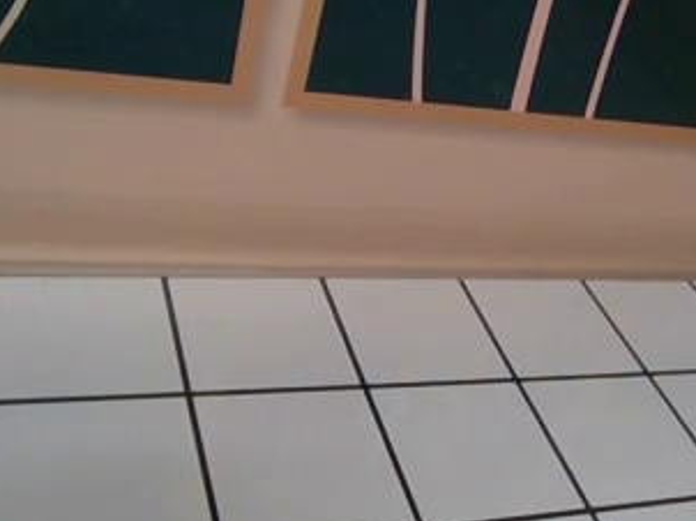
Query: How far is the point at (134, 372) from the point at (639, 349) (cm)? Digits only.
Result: 33.3
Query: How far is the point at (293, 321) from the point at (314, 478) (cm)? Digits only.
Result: 12.0
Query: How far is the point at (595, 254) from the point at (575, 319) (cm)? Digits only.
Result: 9.6
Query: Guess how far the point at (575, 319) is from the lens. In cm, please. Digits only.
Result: 61.7
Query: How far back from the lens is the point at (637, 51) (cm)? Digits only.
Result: 59.1
